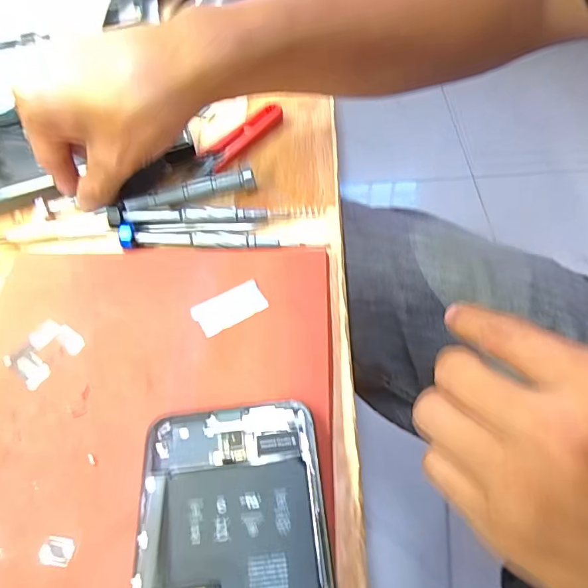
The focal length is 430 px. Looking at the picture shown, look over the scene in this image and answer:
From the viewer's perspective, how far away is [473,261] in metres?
0.34

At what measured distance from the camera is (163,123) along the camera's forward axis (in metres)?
0.23

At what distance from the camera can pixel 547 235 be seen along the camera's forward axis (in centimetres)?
131.0

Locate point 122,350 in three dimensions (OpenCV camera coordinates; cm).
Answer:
(-9.1, 3.0, 22.7)

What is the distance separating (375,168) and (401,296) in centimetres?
102.2

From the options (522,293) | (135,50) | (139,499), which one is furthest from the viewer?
(522,293)

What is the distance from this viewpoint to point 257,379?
211 mm

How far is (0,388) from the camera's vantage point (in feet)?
0.71

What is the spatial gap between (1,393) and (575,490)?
0.25 meters

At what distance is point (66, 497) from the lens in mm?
188

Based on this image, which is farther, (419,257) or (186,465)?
(419,257)

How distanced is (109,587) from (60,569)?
0.079 ft

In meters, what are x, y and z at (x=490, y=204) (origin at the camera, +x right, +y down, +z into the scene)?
(0.601, -0.276, 1.313)

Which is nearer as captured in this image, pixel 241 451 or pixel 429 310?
pixel 241 451

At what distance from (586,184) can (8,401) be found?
149.7 cm

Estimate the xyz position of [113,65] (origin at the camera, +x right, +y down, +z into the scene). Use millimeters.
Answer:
(-93, -117, 219)

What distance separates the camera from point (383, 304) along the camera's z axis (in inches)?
13.59

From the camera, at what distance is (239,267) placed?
25.7cm

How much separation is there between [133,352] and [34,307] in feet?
0.23

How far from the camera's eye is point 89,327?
0.24 m

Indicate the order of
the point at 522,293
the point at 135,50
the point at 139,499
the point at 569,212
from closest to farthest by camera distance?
the point at 139,499, the point at 135,50, the point at 522,293, the point at 569,212

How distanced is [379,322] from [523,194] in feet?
3.86

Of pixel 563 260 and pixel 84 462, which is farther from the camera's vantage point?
pixel 563 260
